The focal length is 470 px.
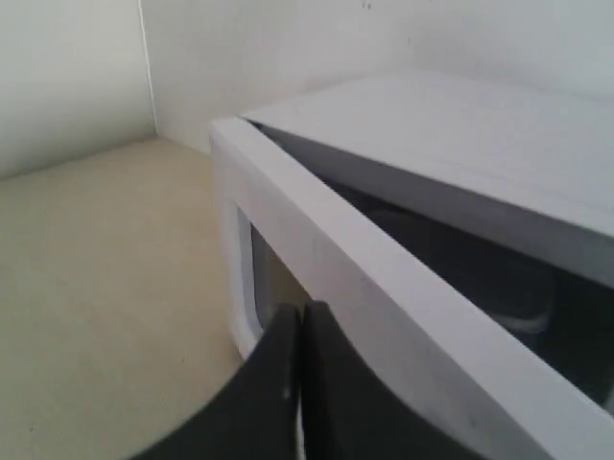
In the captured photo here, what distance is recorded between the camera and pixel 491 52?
0.522 metres

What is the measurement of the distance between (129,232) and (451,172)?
0.553m

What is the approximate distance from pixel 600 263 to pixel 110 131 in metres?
0.990

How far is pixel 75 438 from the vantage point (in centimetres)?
41.3

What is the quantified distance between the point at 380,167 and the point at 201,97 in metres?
0.685

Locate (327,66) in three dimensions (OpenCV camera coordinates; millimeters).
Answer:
(32, -207, 685)

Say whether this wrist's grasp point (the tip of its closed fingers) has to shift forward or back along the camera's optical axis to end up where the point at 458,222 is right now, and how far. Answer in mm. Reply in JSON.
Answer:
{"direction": "forward", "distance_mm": 175}

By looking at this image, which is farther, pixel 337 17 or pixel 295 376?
pixel 337 17

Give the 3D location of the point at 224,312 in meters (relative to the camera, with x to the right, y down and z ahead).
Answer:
(-0.095, 0.122, 0.560)

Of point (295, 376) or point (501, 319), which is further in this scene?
point (501, 319)

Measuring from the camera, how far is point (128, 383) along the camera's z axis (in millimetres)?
467

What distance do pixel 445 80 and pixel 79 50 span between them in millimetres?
728

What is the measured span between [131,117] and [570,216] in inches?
38.45

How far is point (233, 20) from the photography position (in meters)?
0.790

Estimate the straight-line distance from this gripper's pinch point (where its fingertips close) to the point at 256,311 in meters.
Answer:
0.352

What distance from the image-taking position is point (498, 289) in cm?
40.7

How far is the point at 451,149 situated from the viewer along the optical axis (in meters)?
0.344

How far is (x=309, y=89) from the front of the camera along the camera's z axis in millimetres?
726

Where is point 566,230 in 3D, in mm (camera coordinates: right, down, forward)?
(138, 11, 252)

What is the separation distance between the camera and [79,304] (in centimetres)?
57.1

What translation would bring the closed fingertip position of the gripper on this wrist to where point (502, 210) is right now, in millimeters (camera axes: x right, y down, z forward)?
(114, -32, 153)

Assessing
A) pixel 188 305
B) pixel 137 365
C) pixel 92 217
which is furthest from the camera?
pixel 92 217

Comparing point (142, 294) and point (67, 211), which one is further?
point (67, 211)

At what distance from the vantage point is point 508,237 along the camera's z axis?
0.275m

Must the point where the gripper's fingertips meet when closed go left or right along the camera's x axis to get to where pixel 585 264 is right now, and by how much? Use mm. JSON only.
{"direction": "right", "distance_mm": 147}

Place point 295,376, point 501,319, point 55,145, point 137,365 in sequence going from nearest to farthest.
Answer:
point 295,376 → point 501,319 → point 137,365 → point 55,145

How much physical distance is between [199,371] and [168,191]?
17.37 inches
